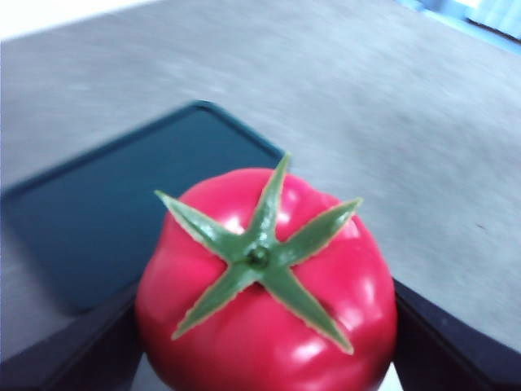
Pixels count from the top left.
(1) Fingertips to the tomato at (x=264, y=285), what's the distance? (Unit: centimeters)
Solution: approximately 2.8 centimeters
